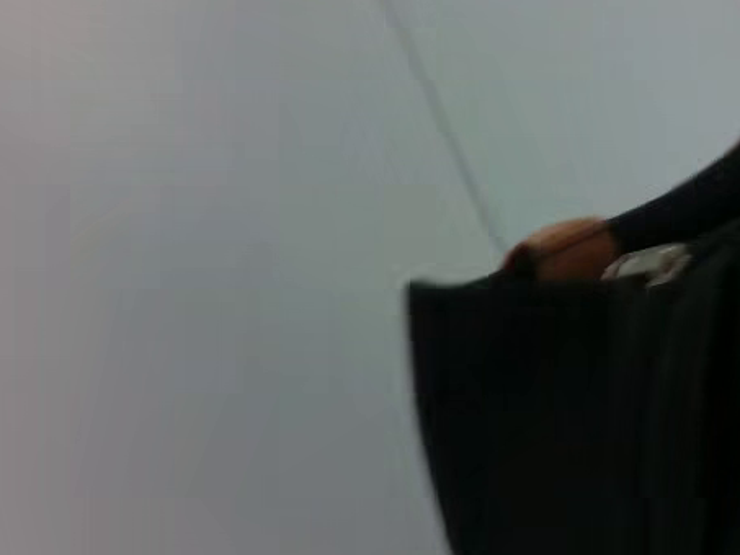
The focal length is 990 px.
Say whether the surface at [254, 69] is located less than 30 centimeters from the camera that shot this. -> no
Tell me by how much the surface at [523, 157] is farther from the camera than the surface at [124, 185]. -> 20.0 centimeters
Report the depth value at the surface at [585, 165]. -> 74.6 centimeters
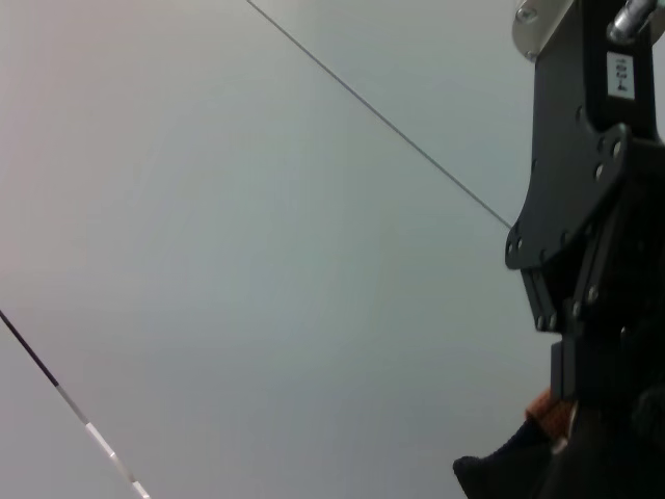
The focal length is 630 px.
Say whether the surface at [500, 132] is located less than 25 centimeters from the camera that shot this. -> no
Report the depth value at the surface at [47, 227]. -> 52.1 centimeters
